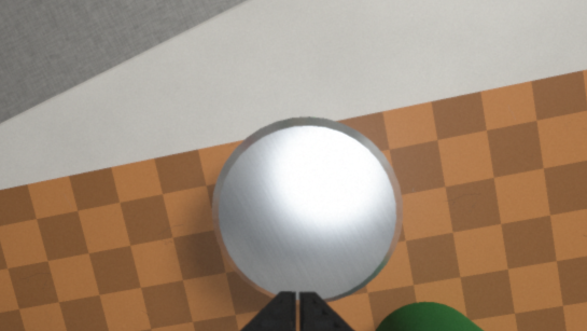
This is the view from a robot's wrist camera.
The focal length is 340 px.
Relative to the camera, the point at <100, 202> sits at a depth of one hundred eighty-eight millimetres.
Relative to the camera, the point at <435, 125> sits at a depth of one hundred seventy-seven millimetres.
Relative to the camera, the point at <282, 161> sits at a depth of one hundred forty-seven millimetres.
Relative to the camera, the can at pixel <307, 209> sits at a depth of one hundred forty-eight millimetres.
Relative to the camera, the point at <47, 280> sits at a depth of one hundred ninety-four millimetres.
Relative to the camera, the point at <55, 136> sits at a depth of one hundred eighty-seven millimetres.
